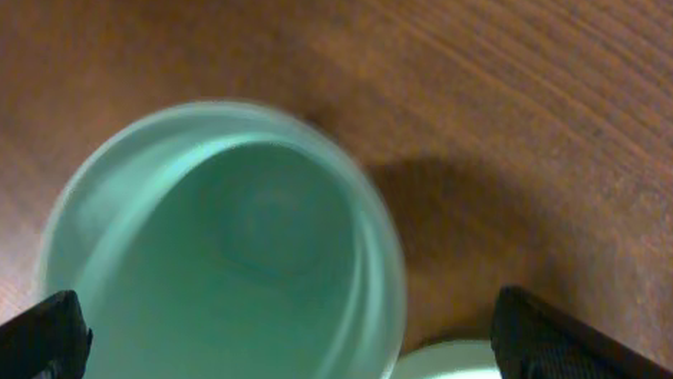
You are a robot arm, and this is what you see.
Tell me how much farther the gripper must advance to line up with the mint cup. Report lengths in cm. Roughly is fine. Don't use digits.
seven centimetres
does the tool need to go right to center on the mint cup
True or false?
false
